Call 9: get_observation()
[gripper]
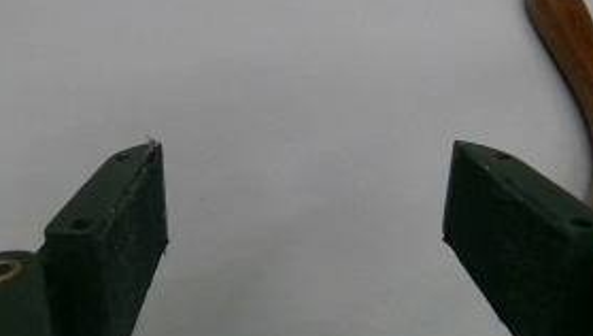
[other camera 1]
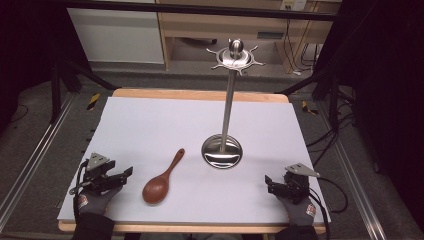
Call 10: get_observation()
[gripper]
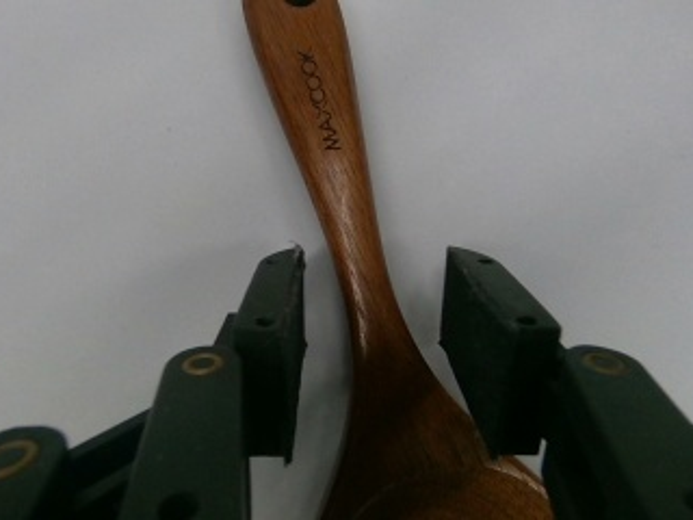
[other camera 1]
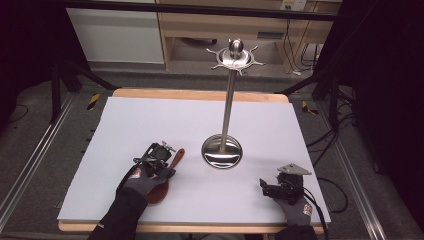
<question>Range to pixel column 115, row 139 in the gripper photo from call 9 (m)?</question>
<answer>0.156 metres</answer>
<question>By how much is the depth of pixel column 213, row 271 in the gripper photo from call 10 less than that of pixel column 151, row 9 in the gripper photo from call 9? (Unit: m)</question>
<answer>0.081 metres</answer>
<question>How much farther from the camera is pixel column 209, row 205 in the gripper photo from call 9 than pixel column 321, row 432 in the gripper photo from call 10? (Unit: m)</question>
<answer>0.038 metres</answer>
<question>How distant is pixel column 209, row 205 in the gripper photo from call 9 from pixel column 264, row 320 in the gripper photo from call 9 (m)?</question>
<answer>0.040 metres</answer>
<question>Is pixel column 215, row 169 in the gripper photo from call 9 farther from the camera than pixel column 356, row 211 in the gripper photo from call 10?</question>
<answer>Yes</answer>
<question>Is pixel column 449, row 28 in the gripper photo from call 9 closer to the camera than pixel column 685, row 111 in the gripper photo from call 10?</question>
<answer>No</answer>
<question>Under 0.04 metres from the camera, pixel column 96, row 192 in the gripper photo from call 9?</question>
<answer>No</answer>
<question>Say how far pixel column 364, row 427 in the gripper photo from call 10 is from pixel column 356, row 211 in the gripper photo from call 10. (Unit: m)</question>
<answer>0.047 metres</answer>
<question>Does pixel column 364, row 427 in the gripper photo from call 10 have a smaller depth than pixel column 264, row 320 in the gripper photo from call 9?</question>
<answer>Yes</answer>
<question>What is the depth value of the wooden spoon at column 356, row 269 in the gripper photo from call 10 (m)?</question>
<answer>0.104 metres</answer>
